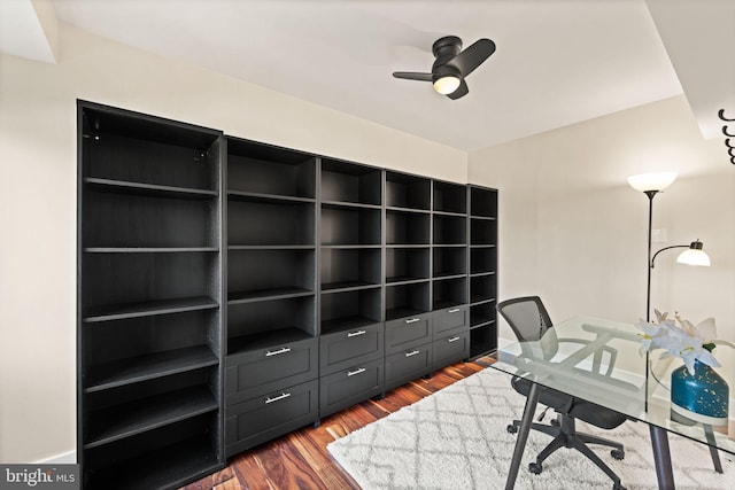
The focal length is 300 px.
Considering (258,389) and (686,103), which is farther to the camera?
(686,103)

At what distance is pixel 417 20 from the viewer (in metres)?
1.62

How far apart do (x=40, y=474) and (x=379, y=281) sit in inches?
91.0

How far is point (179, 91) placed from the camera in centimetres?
199

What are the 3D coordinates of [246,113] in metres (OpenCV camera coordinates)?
(-0.91, -0.99, 2.25)

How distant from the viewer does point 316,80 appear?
2254 millimetres

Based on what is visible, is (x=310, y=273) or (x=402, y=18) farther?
(x=310, y=273)

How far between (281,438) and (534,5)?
119 inches

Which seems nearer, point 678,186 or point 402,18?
point 402,18

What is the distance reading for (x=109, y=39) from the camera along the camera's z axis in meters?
1.78

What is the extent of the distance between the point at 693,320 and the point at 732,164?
4.19 ft

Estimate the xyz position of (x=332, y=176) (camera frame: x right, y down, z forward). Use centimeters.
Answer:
(-33, -64, 279)

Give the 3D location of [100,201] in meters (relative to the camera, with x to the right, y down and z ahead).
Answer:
(-1.57, -0.26, 1.77)

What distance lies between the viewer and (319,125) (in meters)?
2.64

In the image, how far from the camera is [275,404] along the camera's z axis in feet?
6.69

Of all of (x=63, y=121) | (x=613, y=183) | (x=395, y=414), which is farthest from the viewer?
(x=613, y=183)

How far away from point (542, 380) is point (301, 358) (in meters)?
1.51

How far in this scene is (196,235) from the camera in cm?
206

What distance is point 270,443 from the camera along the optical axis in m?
2.08

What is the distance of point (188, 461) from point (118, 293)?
1.11m

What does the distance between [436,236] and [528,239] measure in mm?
1069

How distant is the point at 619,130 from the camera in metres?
2.88

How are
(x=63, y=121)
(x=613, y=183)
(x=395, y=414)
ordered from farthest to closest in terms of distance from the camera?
(x=613, y=183), (x=395, y=414), (x=63, y=121)
